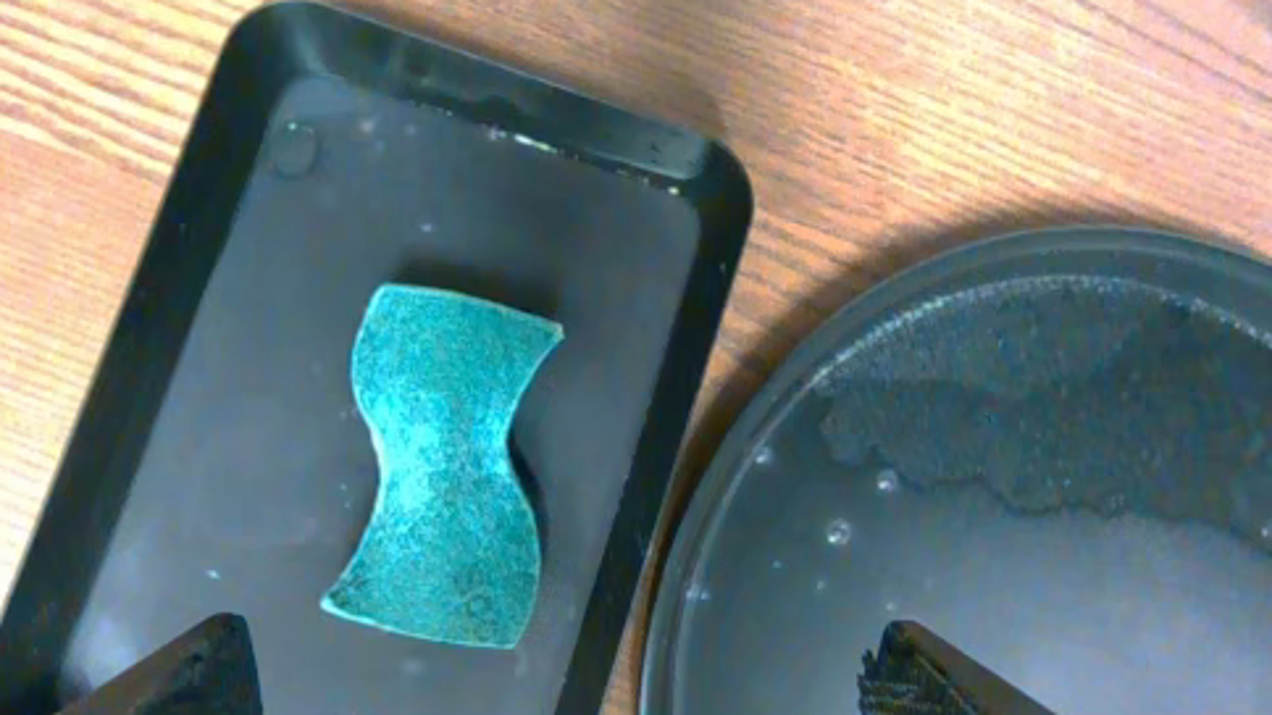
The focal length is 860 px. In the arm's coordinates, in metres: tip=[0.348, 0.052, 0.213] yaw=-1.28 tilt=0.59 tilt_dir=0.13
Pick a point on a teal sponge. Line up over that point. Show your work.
Teal sponge: at (437, 582)
Where the gripper would land: (500, 534)
Offset right in the image ≈ -0.020 m
Offset up in the image ≈ -0.016 m
Image right, in the arm's axes = (cos(yaw), sin(yaw)) = (cos(-1.28), sin(-1.28)) = (0.287, -0.958)
Image up, in the arm's axes = (-sin(yaw), cos(yaw)) = (0.958, 0.287)
Move = offset right * image right + offset up * image up = -0.020 * (0.287, -0.958) + (-0.016) * (0.958, 0.287) = (-0.021, 0.015) m
Goal = tip + move = (0.348, 0.052) + (-0.021, 0.015) = (0.327, 0.067) m
Distance to move = sqrt((-0.021)^2 + 0.015^2) = 0.026 m
Lined up already (within 0.02 m)? 0.026 >= 0.02, so no
